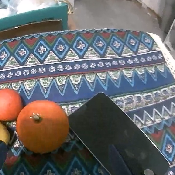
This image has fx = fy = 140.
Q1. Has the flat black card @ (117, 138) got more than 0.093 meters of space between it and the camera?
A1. yes

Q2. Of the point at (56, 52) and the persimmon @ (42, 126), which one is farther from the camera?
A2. point at (56, 52)

